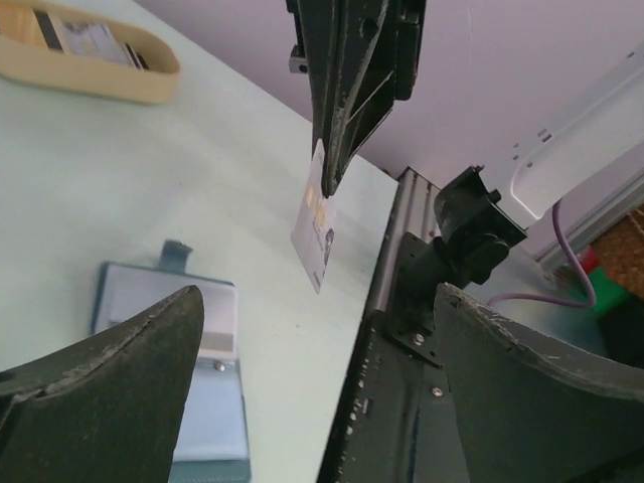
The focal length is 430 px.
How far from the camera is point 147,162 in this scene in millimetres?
424

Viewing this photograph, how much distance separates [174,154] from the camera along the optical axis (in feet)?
1.490

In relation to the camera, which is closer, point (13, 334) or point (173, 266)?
point (13, 334)

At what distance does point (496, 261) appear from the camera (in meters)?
0.413

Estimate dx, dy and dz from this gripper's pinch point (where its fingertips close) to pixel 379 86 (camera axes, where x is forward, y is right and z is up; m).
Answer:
(0.093, 0.034, 0.105)

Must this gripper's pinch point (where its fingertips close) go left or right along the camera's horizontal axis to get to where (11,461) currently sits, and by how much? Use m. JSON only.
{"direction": "left", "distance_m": 0.041}

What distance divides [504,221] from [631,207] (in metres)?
0.406

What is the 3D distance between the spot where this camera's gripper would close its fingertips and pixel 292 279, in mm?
269

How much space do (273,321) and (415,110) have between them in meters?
0.481

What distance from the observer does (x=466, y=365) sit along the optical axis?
115 millimetres

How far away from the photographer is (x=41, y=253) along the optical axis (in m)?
0.302

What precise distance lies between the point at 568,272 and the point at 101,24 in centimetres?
84.6

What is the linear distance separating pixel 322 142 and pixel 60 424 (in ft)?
0.570

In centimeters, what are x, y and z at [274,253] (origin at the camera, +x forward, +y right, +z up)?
(42.8, -4.7, -1.1)

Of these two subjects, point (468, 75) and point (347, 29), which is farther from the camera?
point (468, 75)

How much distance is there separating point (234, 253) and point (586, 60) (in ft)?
1.879

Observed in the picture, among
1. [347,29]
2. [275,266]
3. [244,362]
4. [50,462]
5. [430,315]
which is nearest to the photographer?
[50,462]

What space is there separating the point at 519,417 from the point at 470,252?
1.133ft

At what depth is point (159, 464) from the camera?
0.354 ft

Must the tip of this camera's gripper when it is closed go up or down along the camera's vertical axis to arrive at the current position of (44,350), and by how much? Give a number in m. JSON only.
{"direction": "down", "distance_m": 0.048}

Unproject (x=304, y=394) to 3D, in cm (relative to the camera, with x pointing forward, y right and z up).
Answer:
(33.5, -1.4, -11.9)

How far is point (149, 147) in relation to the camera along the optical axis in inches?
17.35

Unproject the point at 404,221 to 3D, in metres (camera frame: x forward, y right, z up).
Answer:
(0.613, 0.116, 0.028)

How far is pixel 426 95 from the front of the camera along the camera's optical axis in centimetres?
69.0

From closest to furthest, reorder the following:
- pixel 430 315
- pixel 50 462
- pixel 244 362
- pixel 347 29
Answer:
pixel 50 462
pixel 347 29
pixel 244 362
pixel 430 315

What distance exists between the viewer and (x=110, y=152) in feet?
1.334

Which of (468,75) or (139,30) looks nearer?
(139,30)
